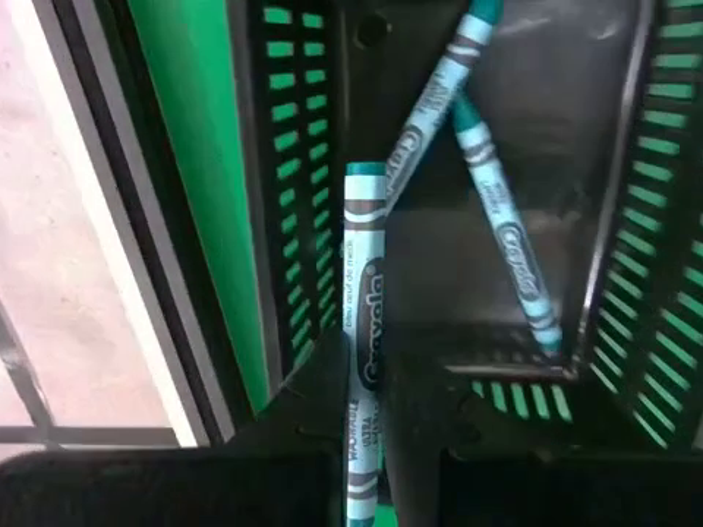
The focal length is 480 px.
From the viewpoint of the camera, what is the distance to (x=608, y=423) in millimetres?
152

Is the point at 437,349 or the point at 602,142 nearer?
the point at 602,142

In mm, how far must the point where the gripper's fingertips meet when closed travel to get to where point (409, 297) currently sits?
64

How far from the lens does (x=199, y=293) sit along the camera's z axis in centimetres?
17.2

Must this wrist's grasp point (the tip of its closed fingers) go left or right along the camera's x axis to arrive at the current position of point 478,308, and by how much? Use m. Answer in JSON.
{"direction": "right", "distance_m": 0.041}

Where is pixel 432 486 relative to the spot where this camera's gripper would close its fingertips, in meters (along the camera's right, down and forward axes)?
(0.008, 0.009, -0.048)

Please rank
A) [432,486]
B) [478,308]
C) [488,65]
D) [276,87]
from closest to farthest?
[432,486] → [276,87] → [488,65] → [478,308]

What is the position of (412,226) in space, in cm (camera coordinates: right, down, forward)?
(2.0, -1.2, 16.0)

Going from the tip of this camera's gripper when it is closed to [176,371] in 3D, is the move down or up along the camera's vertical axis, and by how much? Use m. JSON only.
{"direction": "down", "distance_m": 0.022}

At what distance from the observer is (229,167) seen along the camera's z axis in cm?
16.1

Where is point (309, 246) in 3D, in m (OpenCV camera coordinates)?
(-0.012, -0.005, 0.138)

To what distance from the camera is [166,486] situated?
0.112 ft

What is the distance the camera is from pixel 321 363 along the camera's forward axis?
0.278 feet

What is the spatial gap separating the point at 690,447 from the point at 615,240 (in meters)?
0.059

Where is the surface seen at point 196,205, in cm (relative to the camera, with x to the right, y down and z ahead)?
(-5.6, -2.1, 16.7)

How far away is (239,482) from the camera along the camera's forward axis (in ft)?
0.113

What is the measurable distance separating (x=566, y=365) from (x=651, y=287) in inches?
1.91

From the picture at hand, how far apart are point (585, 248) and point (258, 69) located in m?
0.115

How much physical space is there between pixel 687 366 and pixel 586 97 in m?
0.077

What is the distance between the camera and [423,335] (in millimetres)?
177

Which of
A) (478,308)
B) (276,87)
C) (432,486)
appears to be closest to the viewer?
(432,486)

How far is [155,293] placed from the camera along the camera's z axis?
169mm

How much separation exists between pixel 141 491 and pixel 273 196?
0.085 meters

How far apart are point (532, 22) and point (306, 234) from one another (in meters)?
0.085

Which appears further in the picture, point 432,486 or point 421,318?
point 421,318

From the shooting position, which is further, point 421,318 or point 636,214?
point 421,318

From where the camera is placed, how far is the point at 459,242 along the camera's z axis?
161 mm
